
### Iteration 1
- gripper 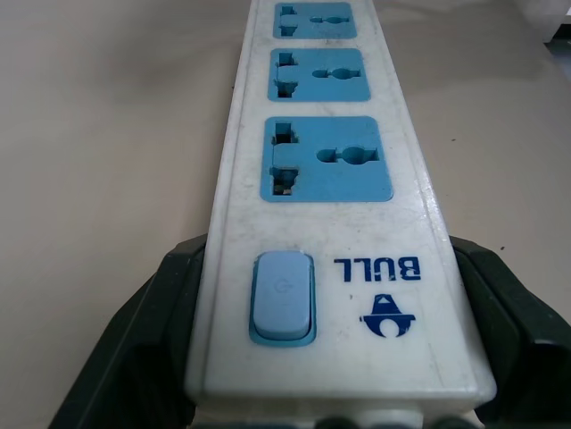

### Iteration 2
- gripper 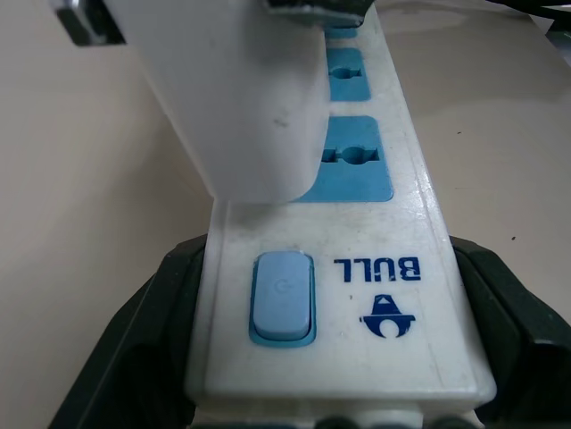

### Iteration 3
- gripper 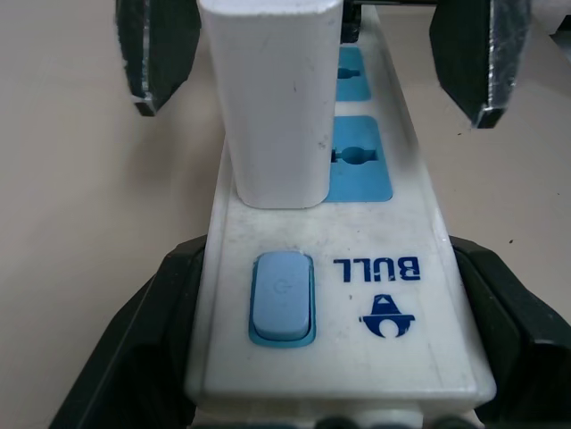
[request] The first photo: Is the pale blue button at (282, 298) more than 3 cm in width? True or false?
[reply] false
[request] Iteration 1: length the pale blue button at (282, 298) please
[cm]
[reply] close to 1.7 cm
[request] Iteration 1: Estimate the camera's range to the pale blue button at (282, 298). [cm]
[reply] 6.7 cm.
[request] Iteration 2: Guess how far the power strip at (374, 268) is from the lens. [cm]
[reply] Roughly 7.4 cm.
